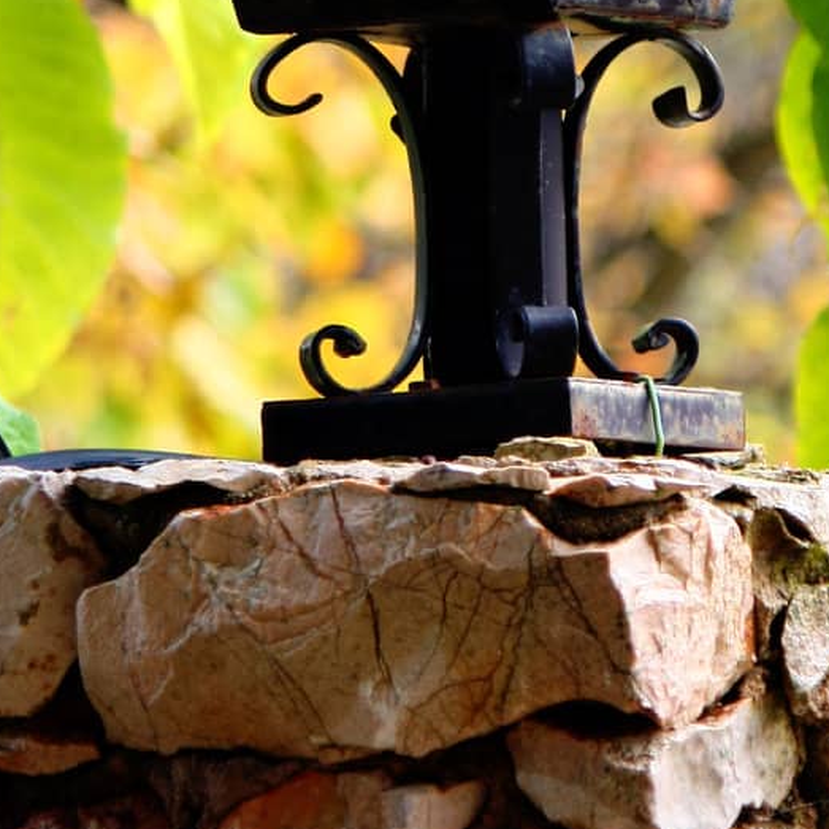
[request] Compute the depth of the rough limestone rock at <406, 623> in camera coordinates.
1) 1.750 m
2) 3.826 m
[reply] 1)
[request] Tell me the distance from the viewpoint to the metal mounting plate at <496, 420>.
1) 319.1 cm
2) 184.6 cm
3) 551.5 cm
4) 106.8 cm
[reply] 2)
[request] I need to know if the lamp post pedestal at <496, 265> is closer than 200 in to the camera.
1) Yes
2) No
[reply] 1)
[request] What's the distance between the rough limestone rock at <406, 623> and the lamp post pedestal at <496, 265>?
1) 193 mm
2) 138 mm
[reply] 1)
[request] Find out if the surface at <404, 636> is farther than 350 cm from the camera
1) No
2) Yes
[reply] 1)
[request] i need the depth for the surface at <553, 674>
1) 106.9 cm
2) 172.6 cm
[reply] 2)
